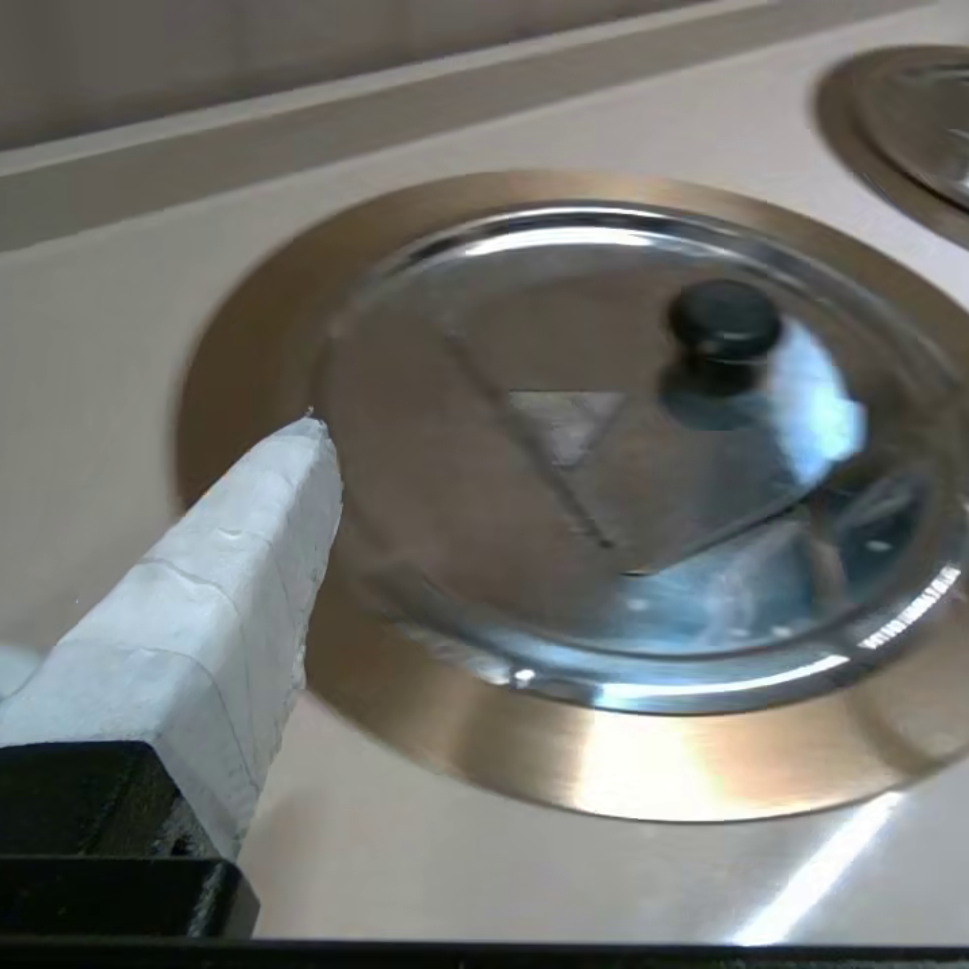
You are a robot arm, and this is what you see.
Question: how wide the knob located at column 723, row 314 is?
Answer: Approximately 3.7cm

Question: Estimate depth: the knob located at column 723, row 314.
Answer: Approximately 30.1cm

Question: Quick one: depth of the lid located at column 645, row 533?
Answer: Approximately 26.4cm

Question: Please compute the straight-line distance between the lid located at column 645, row 533 and the knob located at column 723, row 314.
Answer: Approximately 8.7cm

